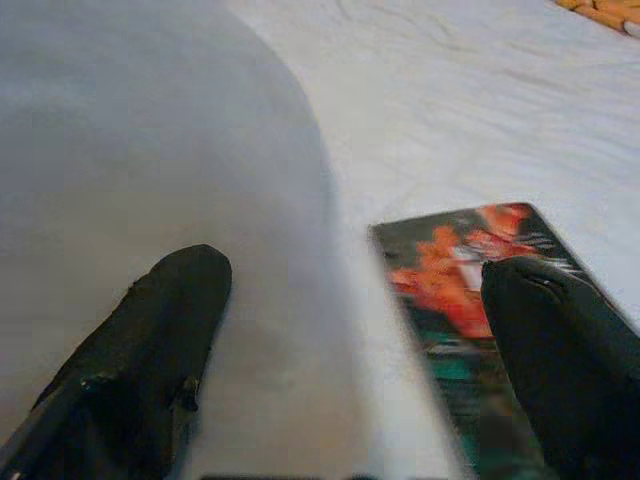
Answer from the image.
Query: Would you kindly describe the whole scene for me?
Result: Two dark gripper fingers reach in from the bottom of the view, above a pale, slightly wrinkled surface. A flat rectangular item with a dark, colourful cover lies on the right, partly hidden by one finger. A greyish, rounded area covers much of the left side, and a bit of something orange shows in the top right corner.
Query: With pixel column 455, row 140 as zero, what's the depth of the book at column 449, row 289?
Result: -159 millimetres
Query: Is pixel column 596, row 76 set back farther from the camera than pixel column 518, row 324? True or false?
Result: True
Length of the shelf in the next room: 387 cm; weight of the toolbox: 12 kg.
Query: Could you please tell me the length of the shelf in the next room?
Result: 387 cm.
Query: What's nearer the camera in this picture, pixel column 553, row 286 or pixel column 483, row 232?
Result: Pixel column 553, row 286
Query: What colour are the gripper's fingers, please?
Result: The gripper's fingers are black.
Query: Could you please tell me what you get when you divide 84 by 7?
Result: Dividing 84 by 7 gives 12.
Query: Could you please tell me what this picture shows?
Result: It shows two dark gripper fingers over a pale, cloth-like surface, with a flat, rectangular item with a colourful printed cover near the right-hand finger.
